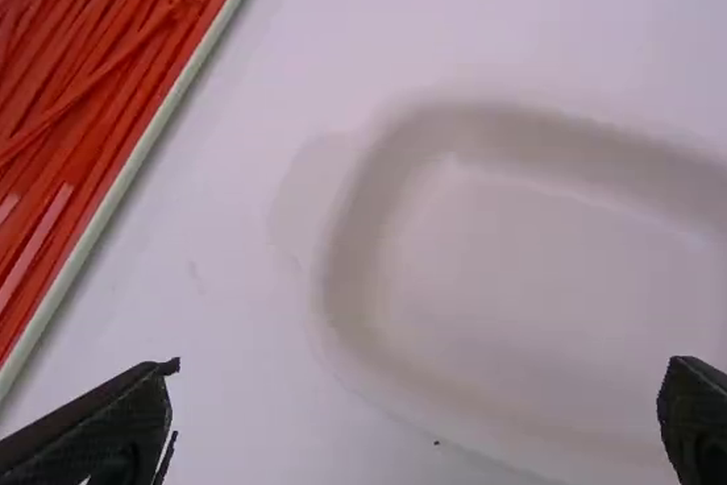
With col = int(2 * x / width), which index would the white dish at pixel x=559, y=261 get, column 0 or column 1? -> column 1
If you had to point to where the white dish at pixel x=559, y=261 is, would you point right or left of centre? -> right
